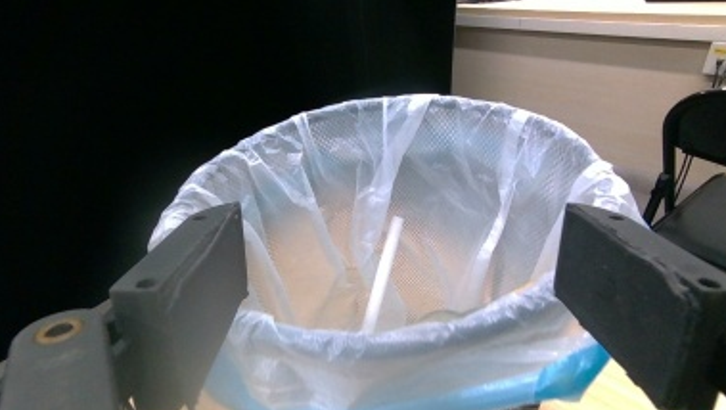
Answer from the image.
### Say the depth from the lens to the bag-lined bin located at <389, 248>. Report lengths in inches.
14.5in

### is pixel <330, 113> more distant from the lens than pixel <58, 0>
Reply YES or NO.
NO

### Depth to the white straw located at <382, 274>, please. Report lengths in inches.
14.8in

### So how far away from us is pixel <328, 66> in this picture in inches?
50.9in

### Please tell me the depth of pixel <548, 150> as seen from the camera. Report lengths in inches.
10.0in

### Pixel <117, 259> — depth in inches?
47.3in

